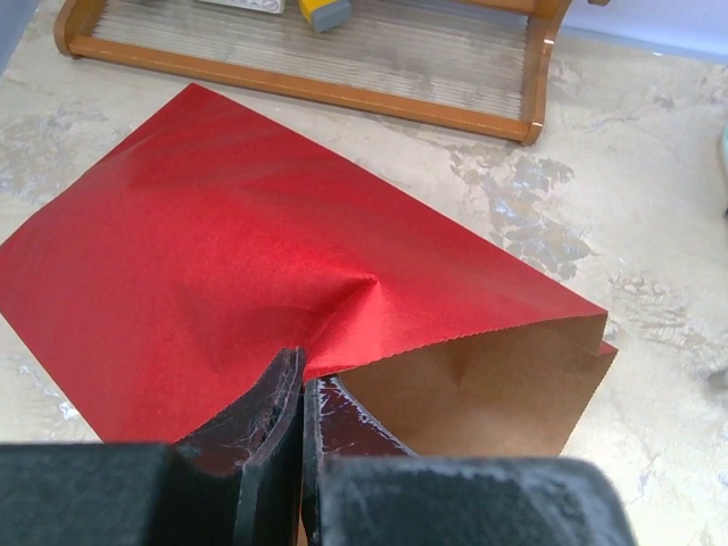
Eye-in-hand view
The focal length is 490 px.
depth to the spot at pixel 656,303: 18.6 inches
range to the spot at pixel 164,457: 1.3 inches
depth at the spot at pixel 35,138: 18.2 inches
distance between the spot at pixel 446,93 and the spot at pixel 164,457: 21.5 inches
